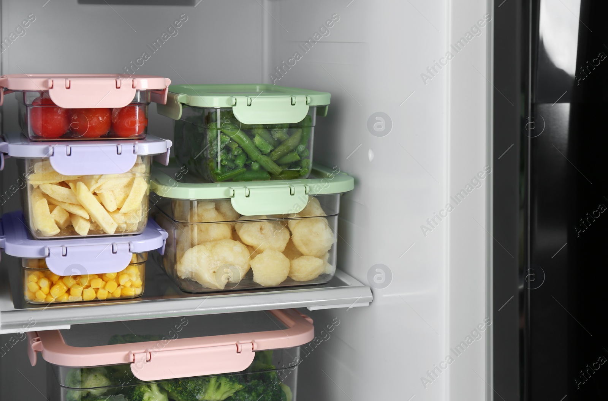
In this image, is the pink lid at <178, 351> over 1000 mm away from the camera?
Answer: Nope
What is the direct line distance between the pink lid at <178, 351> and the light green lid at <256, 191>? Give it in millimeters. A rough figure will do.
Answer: ~144 mm
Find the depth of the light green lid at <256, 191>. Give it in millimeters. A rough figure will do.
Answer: ~795 mm
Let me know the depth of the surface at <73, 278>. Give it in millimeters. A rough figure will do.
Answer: ~767 mm
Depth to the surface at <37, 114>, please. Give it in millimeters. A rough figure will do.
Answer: ~756 mm
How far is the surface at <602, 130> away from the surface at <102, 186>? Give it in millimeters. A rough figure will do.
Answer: ~377 mm
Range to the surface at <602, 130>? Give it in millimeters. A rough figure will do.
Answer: ~668 mm
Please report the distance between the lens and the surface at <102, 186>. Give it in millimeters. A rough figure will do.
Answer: ~761 mm
